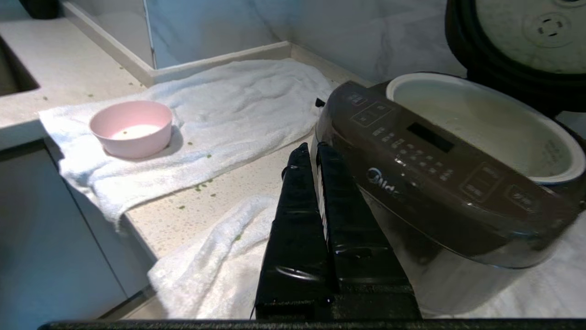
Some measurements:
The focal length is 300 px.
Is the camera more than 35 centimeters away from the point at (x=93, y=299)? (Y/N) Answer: Y
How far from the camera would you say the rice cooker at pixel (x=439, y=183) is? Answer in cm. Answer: around 22.6 centimeters
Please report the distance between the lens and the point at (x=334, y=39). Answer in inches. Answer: around 29.3 inches
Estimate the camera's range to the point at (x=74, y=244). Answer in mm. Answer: around 716 millimeters
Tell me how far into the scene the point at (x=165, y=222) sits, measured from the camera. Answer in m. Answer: around 0.387 meters
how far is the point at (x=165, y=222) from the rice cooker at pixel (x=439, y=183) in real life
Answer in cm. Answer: around 33.0 centimeters
